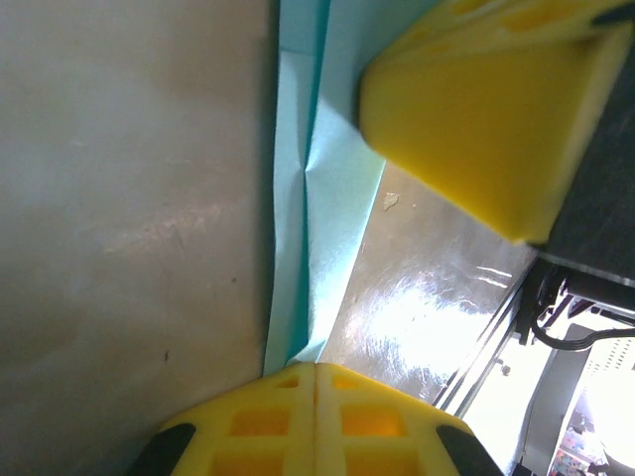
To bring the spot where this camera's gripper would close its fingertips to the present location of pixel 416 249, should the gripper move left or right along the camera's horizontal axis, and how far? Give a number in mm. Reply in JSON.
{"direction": "right", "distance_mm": 32}

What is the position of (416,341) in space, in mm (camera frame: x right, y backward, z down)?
(40, -147, 38)

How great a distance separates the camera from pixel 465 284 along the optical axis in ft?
0.569

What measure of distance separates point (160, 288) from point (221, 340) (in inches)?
0.70

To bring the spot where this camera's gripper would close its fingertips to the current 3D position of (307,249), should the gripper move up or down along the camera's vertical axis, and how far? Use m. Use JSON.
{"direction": "up", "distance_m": 0.033}

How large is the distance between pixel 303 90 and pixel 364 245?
0.145ft

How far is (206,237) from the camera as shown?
6.3cm

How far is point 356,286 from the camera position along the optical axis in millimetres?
102

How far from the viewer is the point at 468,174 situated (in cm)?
6.6

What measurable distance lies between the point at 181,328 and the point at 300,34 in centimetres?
5.2

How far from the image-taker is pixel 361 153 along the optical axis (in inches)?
3.29

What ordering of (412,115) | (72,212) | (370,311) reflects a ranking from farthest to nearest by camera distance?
(370,311)
(412,115)
(72,212)

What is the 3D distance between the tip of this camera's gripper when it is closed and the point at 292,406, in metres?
0.023

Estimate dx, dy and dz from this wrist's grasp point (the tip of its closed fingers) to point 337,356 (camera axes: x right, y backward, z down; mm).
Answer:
(6, -11, -3)

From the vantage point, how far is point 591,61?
0.047 meters

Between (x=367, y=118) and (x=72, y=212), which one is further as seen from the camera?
(x=367, y=118)

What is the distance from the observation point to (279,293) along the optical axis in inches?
3.10

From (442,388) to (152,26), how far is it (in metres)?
0.194

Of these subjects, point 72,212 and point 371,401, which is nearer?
point 72,212

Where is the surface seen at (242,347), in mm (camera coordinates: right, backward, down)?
(-13, -76, 21)

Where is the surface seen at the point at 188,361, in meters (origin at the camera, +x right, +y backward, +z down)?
(-0.021, -0.067, 0.021)

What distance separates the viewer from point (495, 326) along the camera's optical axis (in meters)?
0.247

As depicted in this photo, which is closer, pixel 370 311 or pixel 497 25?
pixel 497 25

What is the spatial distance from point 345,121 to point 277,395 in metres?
0.055

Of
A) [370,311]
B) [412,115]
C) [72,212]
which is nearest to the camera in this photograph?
[72,212]

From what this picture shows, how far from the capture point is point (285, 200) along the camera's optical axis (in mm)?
72

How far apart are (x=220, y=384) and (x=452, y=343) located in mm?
140
